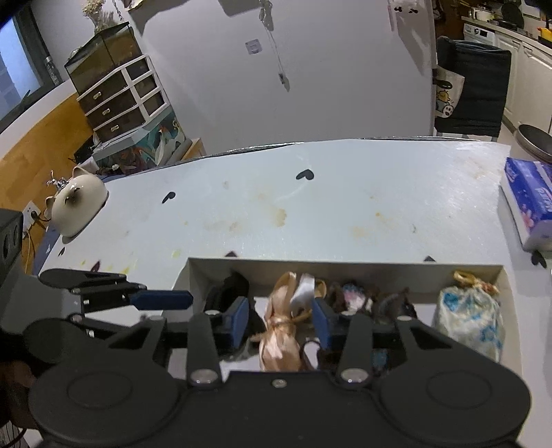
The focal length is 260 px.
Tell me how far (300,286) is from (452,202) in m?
0.232

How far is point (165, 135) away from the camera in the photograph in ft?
3.319

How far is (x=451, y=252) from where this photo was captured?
23.9 cm

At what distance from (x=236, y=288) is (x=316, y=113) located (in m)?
0.938

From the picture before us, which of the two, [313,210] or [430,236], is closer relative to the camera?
[430,236]

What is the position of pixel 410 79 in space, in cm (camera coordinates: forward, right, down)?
(75.1, 49.5, -61.4)

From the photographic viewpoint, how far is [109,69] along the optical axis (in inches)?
26.67

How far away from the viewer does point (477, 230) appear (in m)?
0.242

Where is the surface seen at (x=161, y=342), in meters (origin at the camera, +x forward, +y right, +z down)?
(0.074, -0.040, 0.034)

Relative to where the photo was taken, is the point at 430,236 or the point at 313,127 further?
the point at 313,127

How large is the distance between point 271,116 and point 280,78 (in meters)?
0.183

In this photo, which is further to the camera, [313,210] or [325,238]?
[313,210]

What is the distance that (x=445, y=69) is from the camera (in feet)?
2.293

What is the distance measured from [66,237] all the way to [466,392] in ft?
2.536

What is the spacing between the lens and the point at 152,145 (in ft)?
3.091

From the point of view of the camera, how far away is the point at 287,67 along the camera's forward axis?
32.65 inches

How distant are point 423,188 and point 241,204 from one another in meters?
0.261

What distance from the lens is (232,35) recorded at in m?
0.740

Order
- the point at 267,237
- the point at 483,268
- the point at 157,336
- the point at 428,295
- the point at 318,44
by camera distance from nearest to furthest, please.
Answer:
the point at 157,336, the point at 483,268, the point at 428,295, the point at 267,237, the point at 318,44

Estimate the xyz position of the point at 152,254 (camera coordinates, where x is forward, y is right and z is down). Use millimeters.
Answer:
(361, -199, 24)

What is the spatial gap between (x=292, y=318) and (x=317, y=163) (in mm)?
261

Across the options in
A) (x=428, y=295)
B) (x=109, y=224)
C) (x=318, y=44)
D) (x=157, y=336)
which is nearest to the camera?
(x=157, y=336)

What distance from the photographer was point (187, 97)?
986mm
